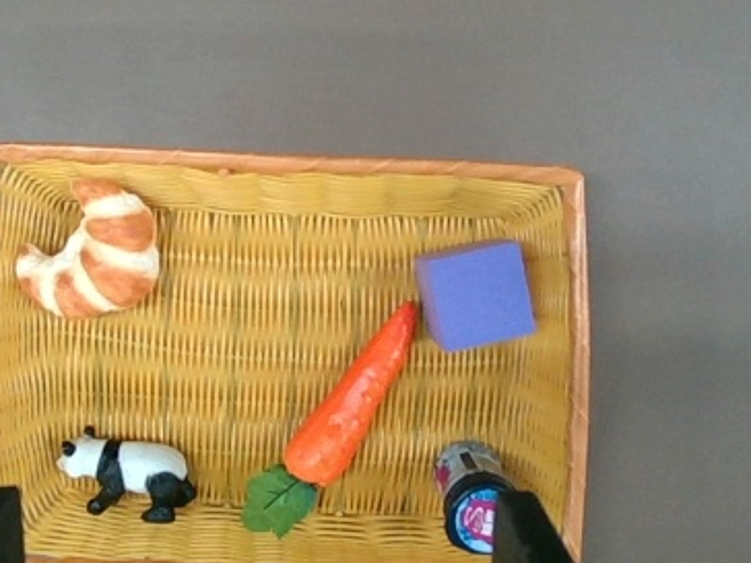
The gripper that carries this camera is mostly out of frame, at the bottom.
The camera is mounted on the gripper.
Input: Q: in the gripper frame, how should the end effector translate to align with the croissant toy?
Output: 12.6 centimetres to the left and 0.5 centimetres up
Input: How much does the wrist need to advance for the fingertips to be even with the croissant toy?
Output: about 36.5 centimetres
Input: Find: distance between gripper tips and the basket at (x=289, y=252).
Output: about 41.3 centimetres
